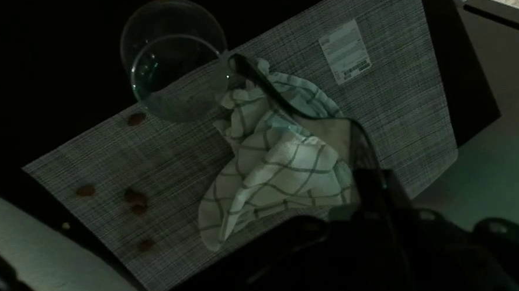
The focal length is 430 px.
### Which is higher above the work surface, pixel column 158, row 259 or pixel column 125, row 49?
Pixel column 125, row 49

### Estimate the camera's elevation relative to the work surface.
16.4 inches

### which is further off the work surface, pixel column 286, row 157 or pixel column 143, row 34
Pixel column 286, row 157

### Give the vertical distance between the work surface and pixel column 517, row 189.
0.9 inches

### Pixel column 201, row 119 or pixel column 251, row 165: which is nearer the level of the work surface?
Pixel column 201, row 119

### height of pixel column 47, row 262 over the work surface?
1.3 inches

